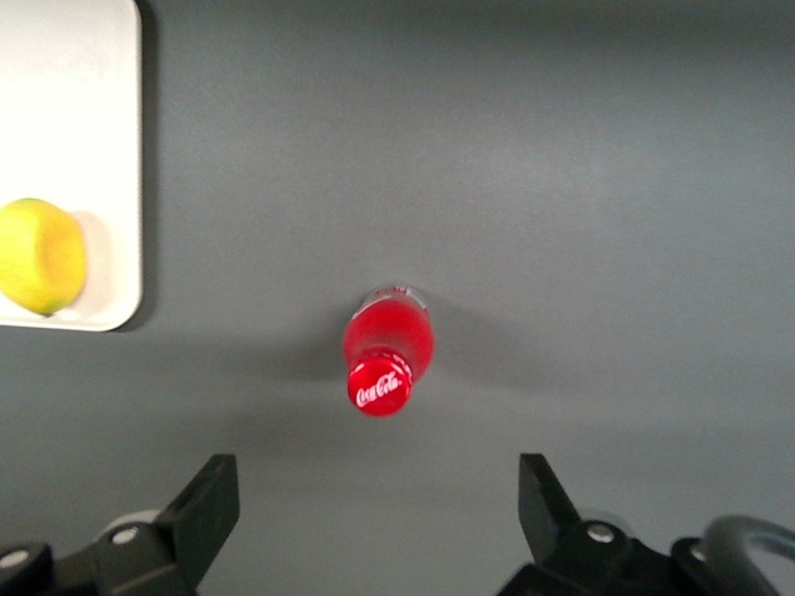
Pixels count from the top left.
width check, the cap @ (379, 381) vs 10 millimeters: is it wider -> Yes.
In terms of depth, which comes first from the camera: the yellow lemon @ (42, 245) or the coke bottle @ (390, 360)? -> The coke bottle.
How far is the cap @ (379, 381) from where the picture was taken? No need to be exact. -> 199 millimeters.
